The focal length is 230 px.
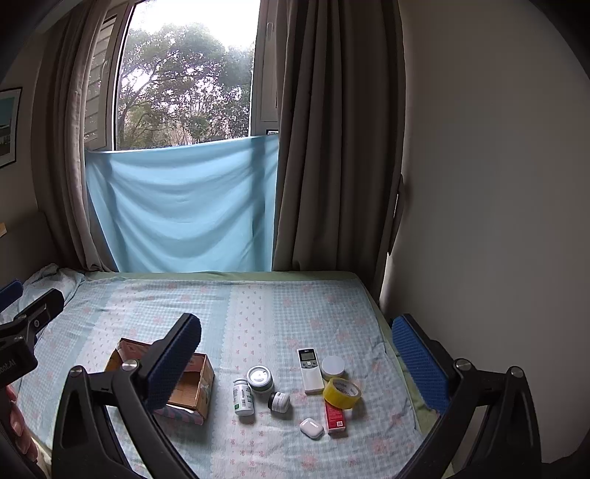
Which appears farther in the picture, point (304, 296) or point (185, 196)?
point (185, 196)

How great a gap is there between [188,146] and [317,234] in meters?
0.792

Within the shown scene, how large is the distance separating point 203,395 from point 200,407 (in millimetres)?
39

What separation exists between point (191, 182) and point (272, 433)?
3.687ft

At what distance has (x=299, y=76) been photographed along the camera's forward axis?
709 mm

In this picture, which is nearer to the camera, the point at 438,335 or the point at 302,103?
the point at 438,335

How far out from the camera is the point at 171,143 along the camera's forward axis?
98.6cm

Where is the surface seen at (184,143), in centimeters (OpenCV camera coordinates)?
(-58.7, -57.3, 100.0)

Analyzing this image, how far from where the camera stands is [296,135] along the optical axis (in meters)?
0.822

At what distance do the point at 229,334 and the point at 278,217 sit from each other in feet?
1.775

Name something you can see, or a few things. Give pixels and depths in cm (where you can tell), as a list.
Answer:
- green-rimmed jar [260,378]: 53.2 cm
- small dark jar [279,401]: 47.6 cm
- white earbud case [312,427]: 43.2 cm
- yellow tape roll [342,392]
- white round lid [333,367]: 57.8 cm
- red box [335,416]: 43.9 cm

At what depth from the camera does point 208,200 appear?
1097mm

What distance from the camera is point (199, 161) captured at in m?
1.008

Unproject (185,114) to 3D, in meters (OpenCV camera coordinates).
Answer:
(-0.578, -0.730, 0.933)

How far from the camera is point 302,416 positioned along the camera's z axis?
0.475 m

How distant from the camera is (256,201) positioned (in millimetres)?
1140

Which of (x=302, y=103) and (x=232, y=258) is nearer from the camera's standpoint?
(x=302, y=103)

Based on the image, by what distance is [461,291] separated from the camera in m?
0.566
